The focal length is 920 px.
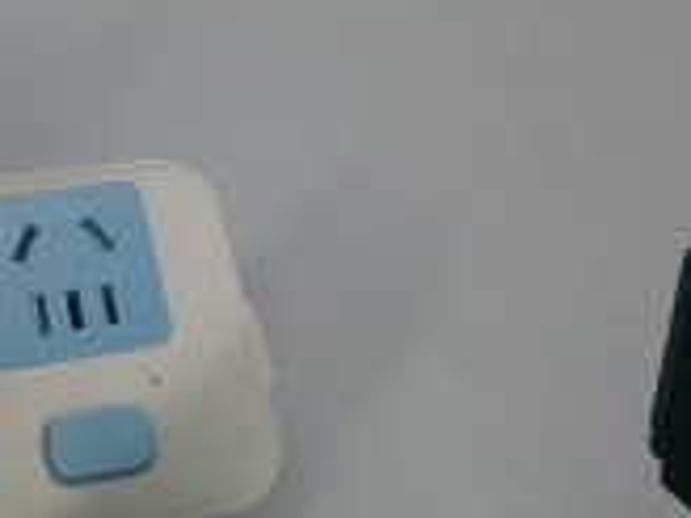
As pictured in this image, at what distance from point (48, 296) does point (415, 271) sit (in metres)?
0.094

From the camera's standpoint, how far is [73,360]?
16.0 centimetres

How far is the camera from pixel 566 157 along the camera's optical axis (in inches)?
9.94

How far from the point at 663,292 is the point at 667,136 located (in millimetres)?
47

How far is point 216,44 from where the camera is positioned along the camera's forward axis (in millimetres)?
234

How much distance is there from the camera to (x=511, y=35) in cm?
26.4

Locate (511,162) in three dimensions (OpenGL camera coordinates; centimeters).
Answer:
(4.1, 2.5, -24.7)

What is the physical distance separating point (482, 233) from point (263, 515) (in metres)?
0.089

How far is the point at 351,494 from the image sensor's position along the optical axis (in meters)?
0.199

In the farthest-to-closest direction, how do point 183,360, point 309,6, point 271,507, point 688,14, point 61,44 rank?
point 688,14 → point 309,6 → point 61,44 → point 271,507 → point 183,360

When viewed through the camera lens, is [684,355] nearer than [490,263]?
Yes

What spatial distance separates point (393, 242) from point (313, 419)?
4.9 centimetres

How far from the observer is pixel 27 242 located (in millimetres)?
165

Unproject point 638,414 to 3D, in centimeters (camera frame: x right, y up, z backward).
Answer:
(6.5, -3.5, -22.9)

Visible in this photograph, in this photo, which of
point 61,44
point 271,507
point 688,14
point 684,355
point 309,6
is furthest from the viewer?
point 688,14

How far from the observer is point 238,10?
0.240 meters

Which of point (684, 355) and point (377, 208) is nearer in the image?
point (684, 355)

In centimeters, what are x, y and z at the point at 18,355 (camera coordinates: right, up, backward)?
(-5.8, -1.7, -15.6)

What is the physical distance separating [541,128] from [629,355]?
0.062m

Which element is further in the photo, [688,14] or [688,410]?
[688,14]

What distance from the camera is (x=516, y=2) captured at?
0.885 feet

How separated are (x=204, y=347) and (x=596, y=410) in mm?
101

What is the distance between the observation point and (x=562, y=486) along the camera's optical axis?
216mm
